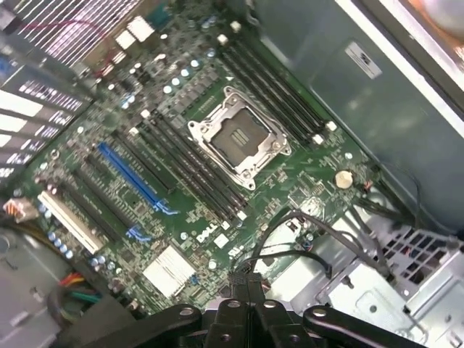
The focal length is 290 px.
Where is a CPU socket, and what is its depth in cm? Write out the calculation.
Position in the image: (241, 137)
Endpoints: (214, 110), (267, 163)
Span in the image = √((267 − 214)² + (163 − 110)²) = 75 px
Physical span ≈ 8.4 cm
Depth = focal length × physical span / span in the image = 290 × 8.4 / 75 = 32.5 cm
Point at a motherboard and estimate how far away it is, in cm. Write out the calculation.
Position in the image: (200, 141)
Endpoints: (84, 263), (290, 74)
Span in the image = √((290 − 84)² + (263 − 74)²) = 280 px
Physical span ≈ 31.2 cm
Depth = focal length × physical span / span in the image = 290 × 31.2 / 280 = 32.3 cm
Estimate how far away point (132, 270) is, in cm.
32.0
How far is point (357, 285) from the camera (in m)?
0.24
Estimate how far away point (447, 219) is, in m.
0.29
